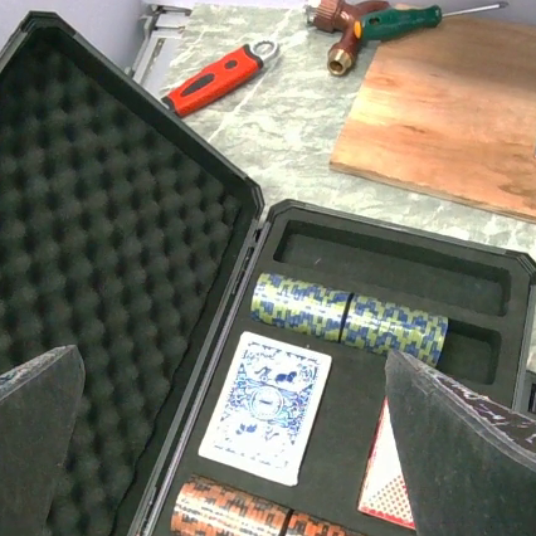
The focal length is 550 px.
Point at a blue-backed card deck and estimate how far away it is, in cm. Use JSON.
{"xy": [261, 425], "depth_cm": 36.1}
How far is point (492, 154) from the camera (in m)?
0.485
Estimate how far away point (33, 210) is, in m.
0.346
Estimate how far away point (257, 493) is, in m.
0.349
